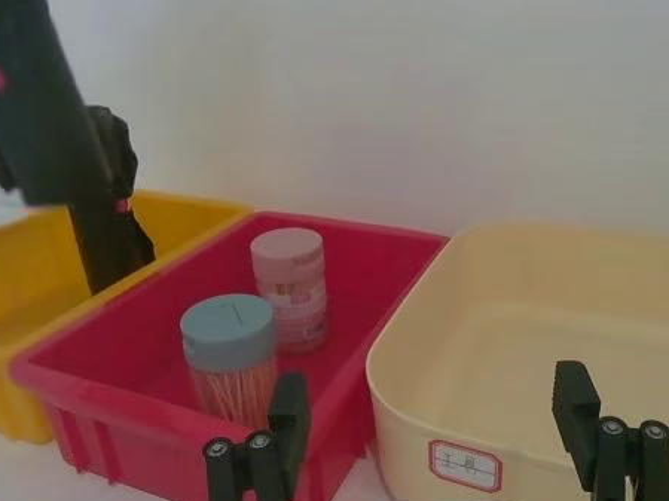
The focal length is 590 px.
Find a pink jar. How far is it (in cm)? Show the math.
Pixel: (287, 260)
Edge pixels: (284, 229), (298, 351)
Size in the image = √((298 − 284)² + (351 − 229)²) = 123 px
Real size ≈ 8.7 cm
Distance from the camera = focal length × real size / size in the image = 590 × 8.7 / 123 = 41.7 cm
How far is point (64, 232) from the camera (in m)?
0.509
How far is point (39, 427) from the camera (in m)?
0.336
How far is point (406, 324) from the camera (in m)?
0.344
